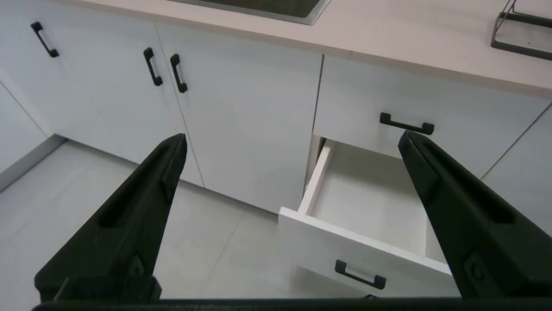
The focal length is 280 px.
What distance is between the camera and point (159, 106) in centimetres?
82.4

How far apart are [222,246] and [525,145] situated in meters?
0.89

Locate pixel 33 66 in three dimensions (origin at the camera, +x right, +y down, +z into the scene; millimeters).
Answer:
(-802, -314, 924)

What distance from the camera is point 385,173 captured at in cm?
82.2

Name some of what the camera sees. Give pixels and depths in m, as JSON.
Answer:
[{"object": "open drawer", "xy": [371, 225], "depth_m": 0.721}]

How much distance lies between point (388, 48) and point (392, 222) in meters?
0.44

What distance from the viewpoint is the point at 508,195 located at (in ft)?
1.98

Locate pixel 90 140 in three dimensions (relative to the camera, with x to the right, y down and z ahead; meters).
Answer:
(-0.755, -0.085, 1.140)

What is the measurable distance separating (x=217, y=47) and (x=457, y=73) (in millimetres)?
455

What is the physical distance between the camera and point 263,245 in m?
1.03

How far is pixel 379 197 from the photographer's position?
773mm

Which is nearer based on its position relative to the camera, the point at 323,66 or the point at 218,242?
the point at 323,66

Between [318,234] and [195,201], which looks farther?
[195,201]

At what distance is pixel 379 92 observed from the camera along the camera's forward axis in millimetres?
545

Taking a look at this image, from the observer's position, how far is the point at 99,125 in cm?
103.4

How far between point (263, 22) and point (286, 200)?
21.68 inches

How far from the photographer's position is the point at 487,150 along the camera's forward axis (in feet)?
1.81

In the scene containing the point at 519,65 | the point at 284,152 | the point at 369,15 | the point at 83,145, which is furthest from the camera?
the point at 83,145
